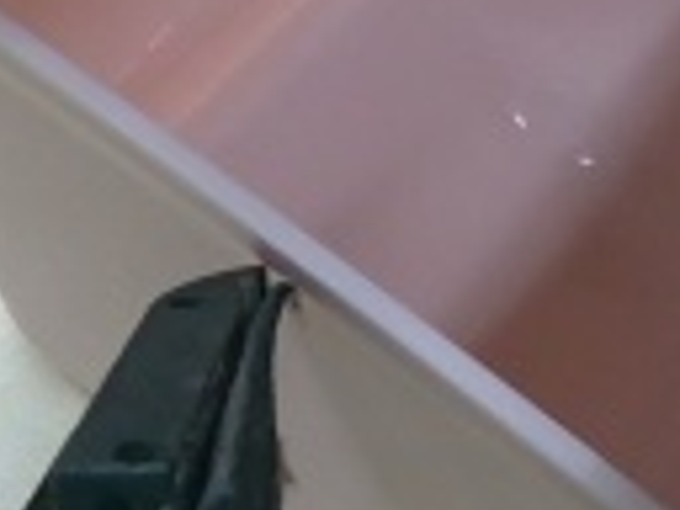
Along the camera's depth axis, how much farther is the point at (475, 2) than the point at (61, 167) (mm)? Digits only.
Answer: 151
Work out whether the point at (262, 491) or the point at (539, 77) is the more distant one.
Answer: point at (539, 77)
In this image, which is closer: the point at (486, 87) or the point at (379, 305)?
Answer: point at (379, 305)
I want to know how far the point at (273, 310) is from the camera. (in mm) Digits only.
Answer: 93
